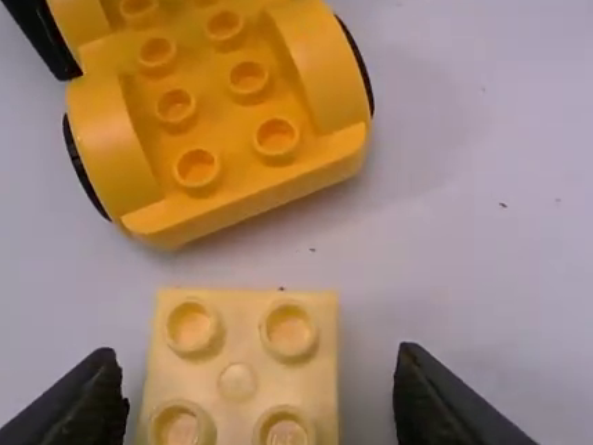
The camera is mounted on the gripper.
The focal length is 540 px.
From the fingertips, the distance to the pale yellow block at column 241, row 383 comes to 0.008 m.
